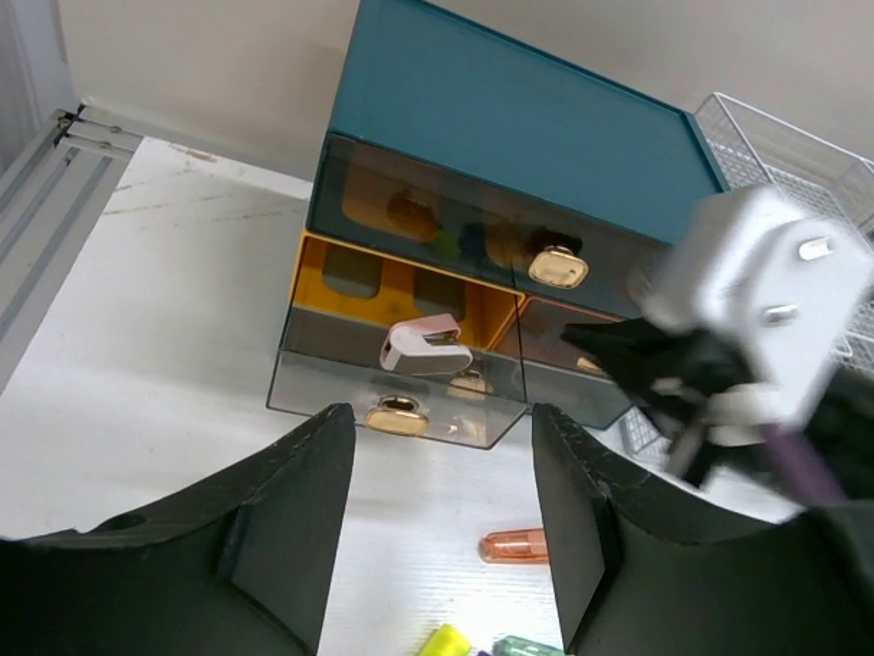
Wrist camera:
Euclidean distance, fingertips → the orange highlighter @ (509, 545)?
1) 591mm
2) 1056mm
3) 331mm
3) 331mm
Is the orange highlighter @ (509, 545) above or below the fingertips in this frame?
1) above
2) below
2) below
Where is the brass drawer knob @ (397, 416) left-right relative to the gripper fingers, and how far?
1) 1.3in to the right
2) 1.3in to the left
2) 1.3in to the left
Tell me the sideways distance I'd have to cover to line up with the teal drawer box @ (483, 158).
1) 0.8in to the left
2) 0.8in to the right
2) 0.8in to the right
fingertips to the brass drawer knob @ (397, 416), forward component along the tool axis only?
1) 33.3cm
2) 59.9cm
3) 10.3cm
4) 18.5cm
3) 10.3cm
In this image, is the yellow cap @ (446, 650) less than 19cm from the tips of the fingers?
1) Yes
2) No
2) No
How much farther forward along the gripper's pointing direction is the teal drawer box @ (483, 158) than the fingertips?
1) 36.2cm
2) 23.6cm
2) 23.6cm
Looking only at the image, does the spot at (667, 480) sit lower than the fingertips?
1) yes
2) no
1) yes
